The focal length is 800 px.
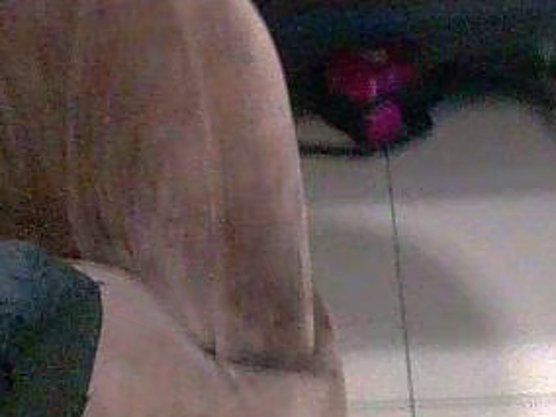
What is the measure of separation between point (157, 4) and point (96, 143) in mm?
153

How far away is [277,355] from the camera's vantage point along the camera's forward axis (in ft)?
2.279

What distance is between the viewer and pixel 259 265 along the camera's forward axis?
2.121ft

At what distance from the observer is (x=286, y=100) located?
0.677 metres

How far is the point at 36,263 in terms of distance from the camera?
9.0 cm

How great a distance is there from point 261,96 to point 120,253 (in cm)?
26.9

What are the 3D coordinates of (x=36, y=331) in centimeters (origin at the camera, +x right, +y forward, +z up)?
(-2.4, 8.1, -1.3)

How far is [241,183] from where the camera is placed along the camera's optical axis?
64.0 cm

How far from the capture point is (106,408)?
0.683 metres

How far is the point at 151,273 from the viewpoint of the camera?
774 millimetres

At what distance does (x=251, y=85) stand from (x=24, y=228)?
365 mm

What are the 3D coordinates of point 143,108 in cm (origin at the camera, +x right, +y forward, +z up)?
(-12.3, 73.1, 9.1)

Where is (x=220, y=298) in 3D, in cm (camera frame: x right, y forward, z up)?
(-4.9, 67.3, -7.6)

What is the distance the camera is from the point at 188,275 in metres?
0.692

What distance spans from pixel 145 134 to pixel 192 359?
0.696ft

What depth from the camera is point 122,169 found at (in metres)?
0.769
